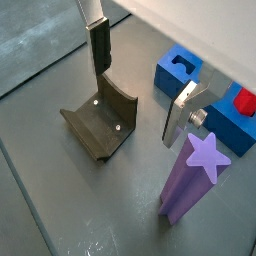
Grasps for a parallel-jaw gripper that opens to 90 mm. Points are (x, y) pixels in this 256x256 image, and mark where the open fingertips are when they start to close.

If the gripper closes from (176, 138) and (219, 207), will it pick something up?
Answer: Yes

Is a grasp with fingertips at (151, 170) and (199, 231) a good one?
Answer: No

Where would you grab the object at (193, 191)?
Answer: [[170, 146], [218, 199]]

